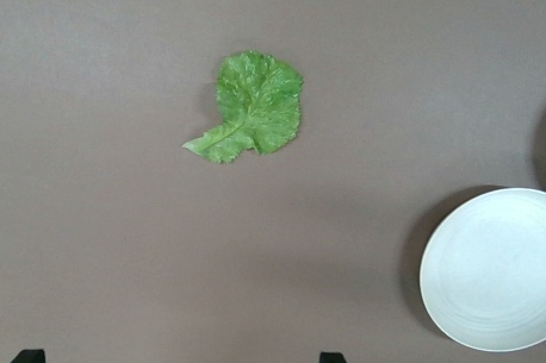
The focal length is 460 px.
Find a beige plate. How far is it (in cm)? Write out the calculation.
Location: (503, 269)
Opposite edges: (503, 189), (503, 351)
Span in pixels = 351 - 189 = 162 px
Real span: about 22.4 cm
Depth = focal length * real span / span in pixels = 460 * 22.4 / 162 = 63.6 cm
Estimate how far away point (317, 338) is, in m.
0.66
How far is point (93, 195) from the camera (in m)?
0.63
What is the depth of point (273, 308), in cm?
65.4
